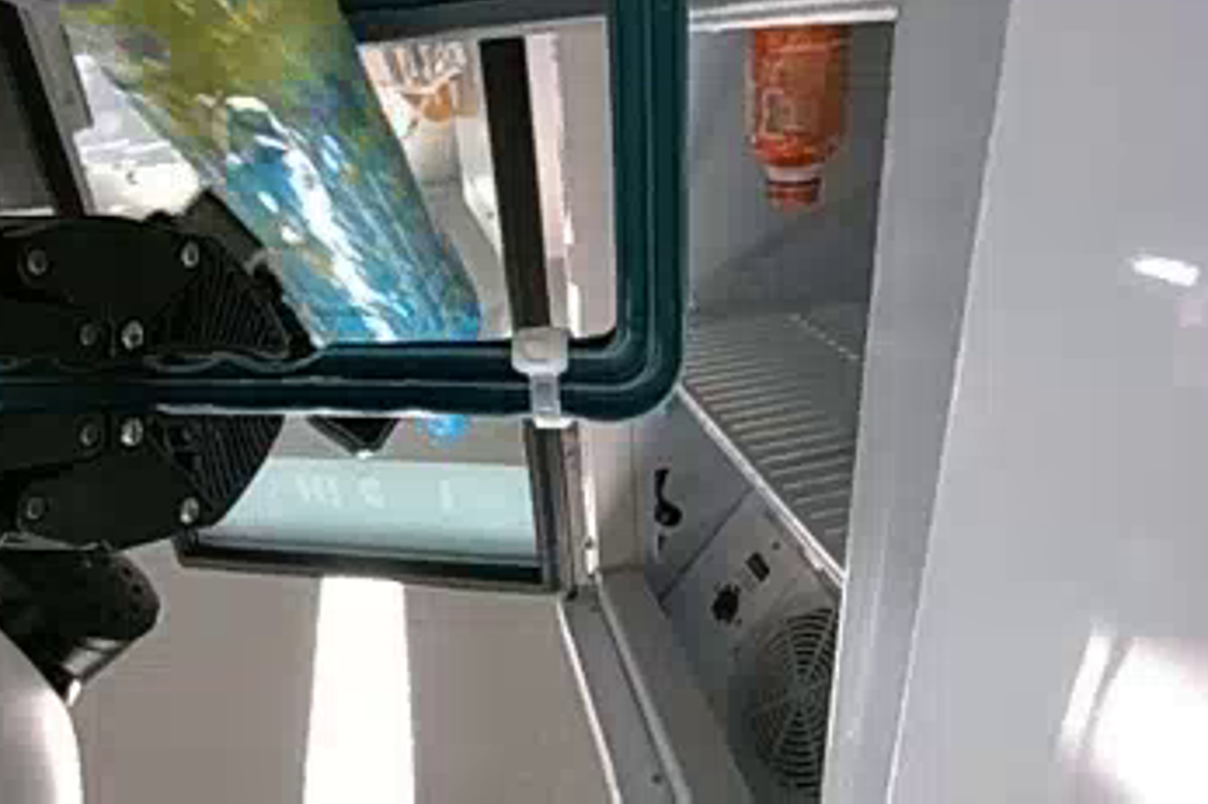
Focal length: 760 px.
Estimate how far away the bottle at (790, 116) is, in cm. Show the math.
Physical size ≈ 6.1 cm
Edge pixels: (750, 116), (844, 116)
Size in the image = 844 − 750 = 94 px
Depth = focal length × physical size / size in the image = 760 × 6.1 / 94 = 49.3 cm
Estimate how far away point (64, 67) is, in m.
0.79
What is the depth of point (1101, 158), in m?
0.18
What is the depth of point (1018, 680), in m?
0.24
